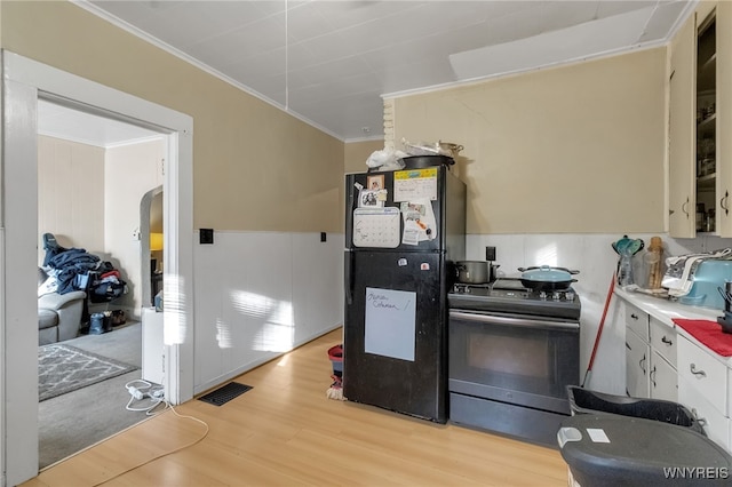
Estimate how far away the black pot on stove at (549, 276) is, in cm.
209.4
